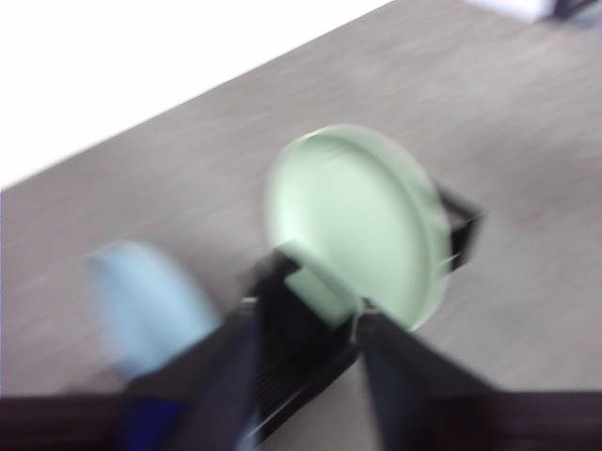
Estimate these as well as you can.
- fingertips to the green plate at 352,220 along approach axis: 271mm.
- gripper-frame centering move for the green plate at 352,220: 42mm right, then 66mm down.
